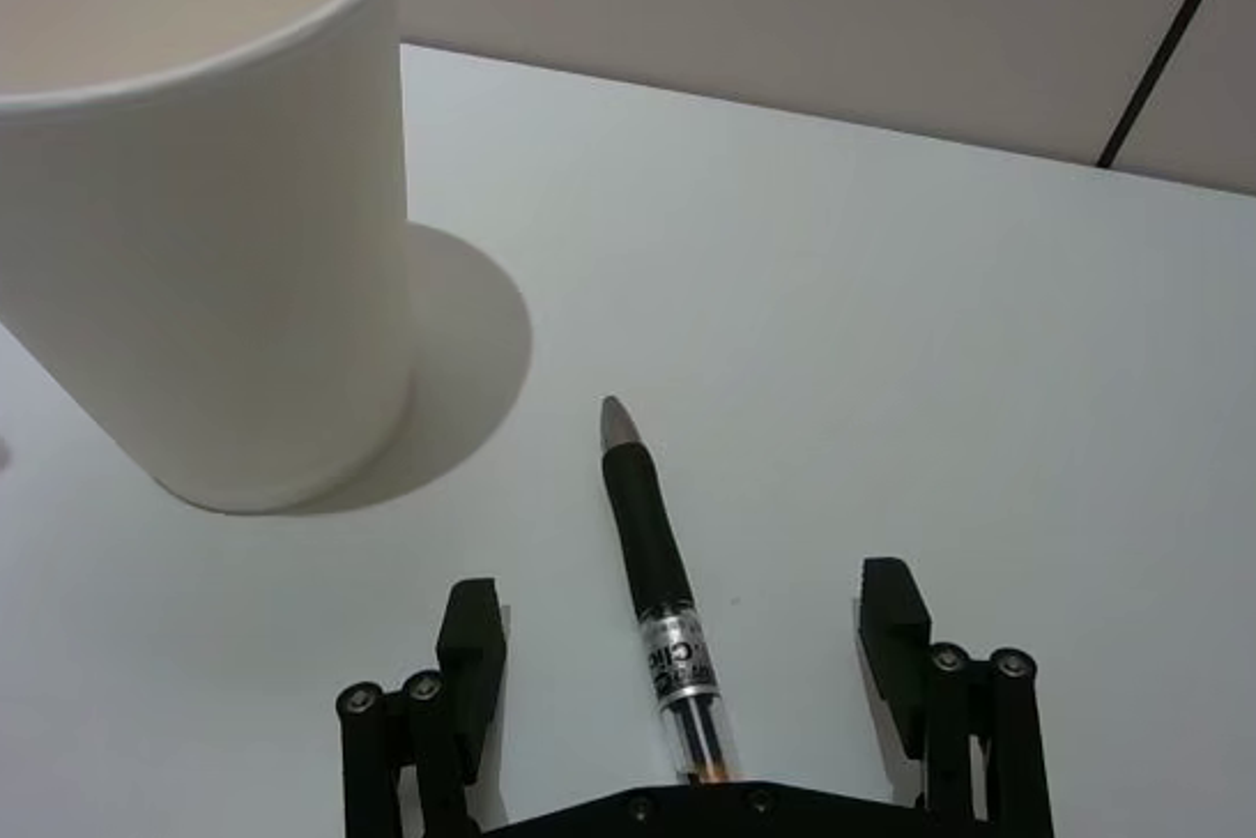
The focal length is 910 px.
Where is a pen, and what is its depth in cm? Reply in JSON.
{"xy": [677, 652], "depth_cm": 17.7}
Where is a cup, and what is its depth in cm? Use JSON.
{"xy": [166, 139], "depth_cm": 12.1}
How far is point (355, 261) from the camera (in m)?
0.169
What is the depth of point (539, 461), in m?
0.218
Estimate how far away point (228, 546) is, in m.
0.199
